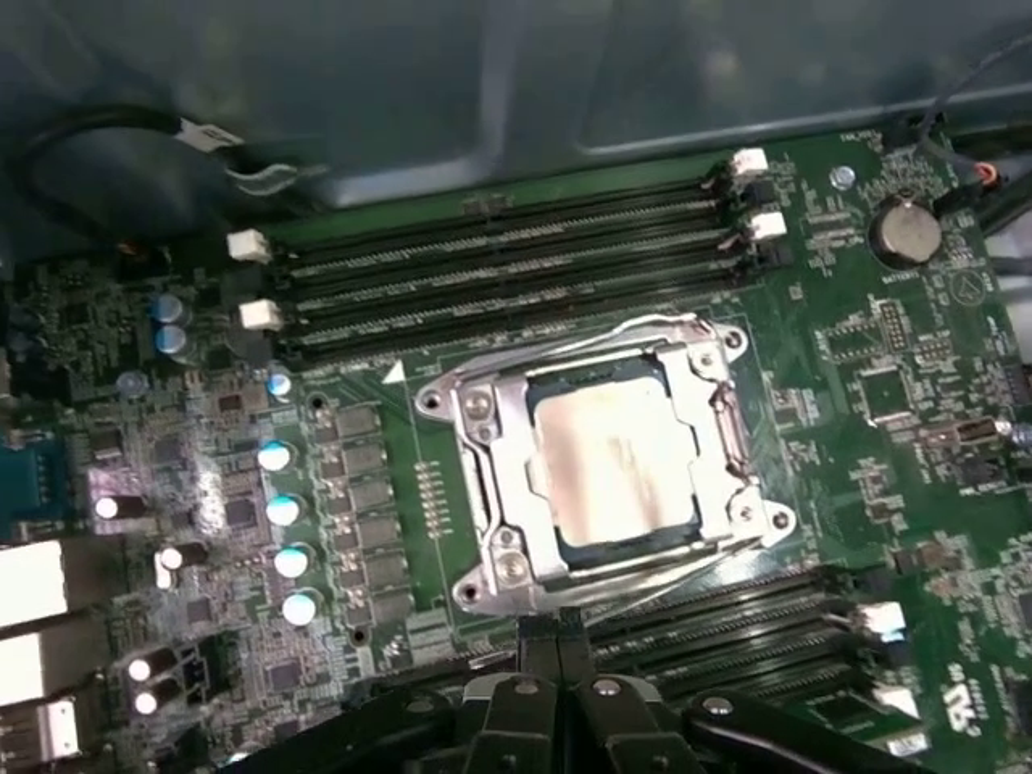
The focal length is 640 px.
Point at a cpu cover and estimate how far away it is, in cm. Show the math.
Location: (497, 468)
Opposite edges: (573, 343), (634, 593)
Apparent size = √((634 − 573)² + (593 − 343)²) = 257 px
Actual size ≈ 7.4 cm
Distance = focal length × actual size / apparent size = 640 × 7.4 / 257 = 18.4 cm
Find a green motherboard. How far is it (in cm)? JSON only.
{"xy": [903, 405], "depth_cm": 20.0}
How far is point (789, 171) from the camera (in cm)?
21.0
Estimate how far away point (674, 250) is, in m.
0.20
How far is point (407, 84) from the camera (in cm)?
15.1
